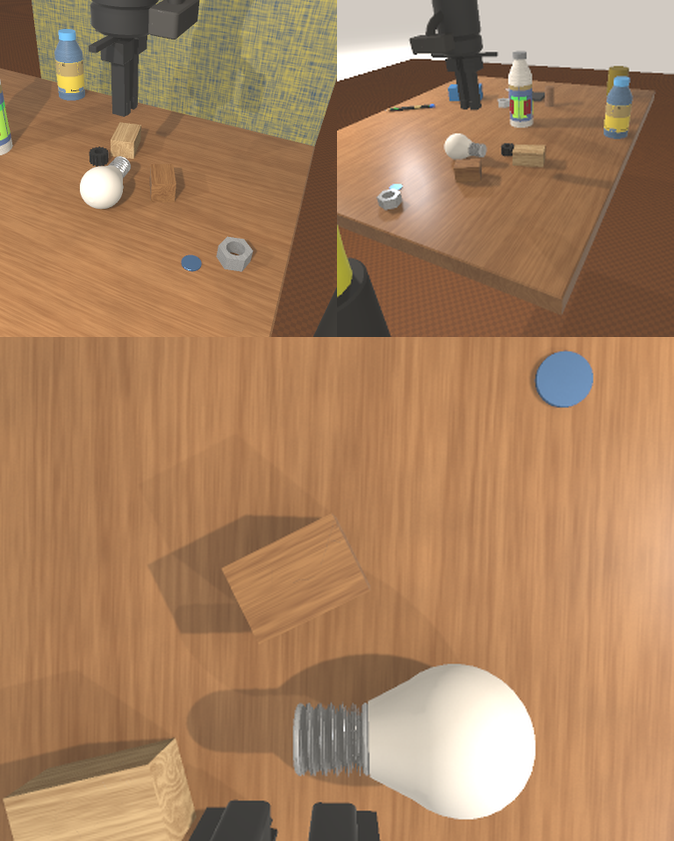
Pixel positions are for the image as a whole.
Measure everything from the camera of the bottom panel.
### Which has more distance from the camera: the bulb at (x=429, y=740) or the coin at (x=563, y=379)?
The coin

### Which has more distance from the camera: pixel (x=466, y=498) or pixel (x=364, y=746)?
Pixel (x=466, y=498)

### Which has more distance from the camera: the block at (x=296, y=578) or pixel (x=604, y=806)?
Pixel (x=604, y=806)

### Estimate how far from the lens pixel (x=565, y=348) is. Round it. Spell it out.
Twenty centimetres

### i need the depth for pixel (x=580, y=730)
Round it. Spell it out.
Twenty-one centimetres

